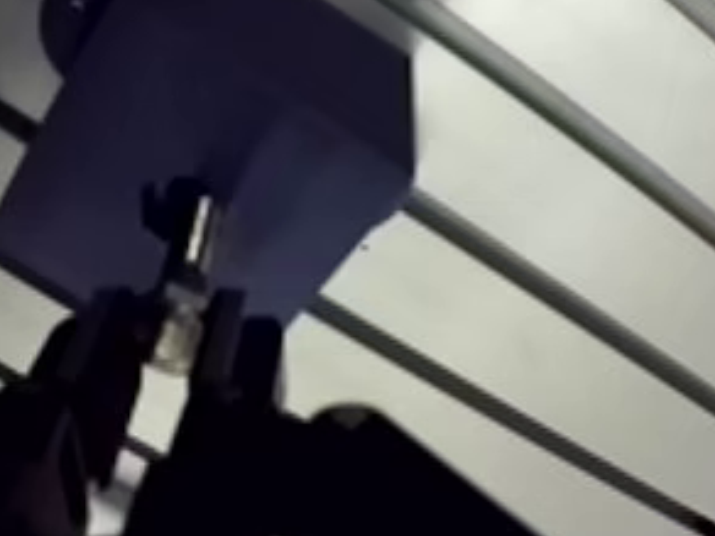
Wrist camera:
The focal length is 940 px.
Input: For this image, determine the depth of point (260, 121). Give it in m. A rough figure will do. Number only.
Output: 0.20
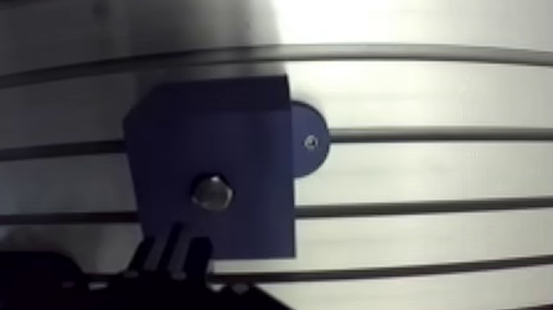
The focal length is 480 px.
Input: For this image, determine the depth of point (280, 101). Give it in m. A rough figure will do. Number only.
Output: 0.21
